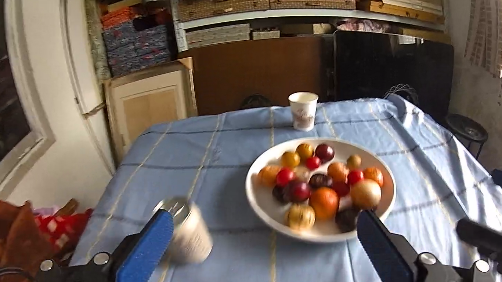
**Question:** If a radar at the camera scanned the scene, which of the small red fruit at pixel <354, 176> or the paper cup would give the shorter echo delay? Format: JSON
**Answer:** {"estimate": "the small red fruit"}

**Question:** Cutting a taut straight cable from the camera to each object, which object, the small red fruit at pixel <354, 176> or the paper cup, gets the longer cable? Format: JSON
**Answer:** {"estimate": "the paper cup"}

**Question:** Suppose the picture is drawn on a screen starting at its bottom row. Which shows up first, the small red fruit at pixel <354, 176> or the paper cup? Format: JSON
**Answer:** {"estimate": "the small red fruit"}

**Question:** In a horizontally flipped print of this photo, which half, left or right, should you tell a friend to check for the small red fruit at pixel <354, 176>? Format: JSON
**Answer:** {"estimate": "left"}

